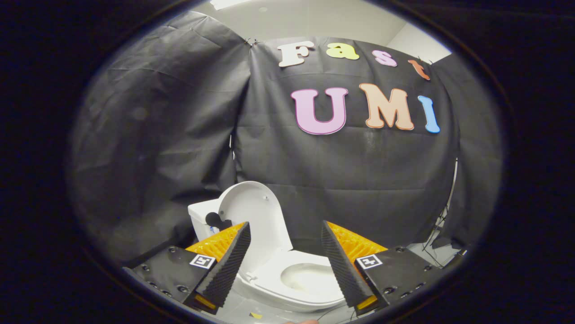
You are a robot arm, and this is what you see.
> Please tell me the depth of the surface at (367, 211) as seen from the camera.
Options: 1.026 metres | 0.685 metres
0.685 metres
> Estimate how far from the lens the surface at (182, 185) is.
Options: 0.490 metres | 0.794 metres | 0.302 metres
0.490 metres
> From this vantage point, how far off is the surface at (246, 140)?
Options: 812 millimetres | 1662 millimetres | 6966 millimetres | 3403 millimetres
812 millimetres
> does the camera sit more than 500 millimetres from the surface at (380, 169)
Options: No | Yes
Yes
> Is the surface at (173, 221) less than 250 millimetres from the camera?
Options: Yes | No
No
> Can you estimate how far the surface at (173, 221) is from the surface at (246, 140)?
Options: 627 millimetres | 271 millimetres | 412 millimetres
627 millimetres
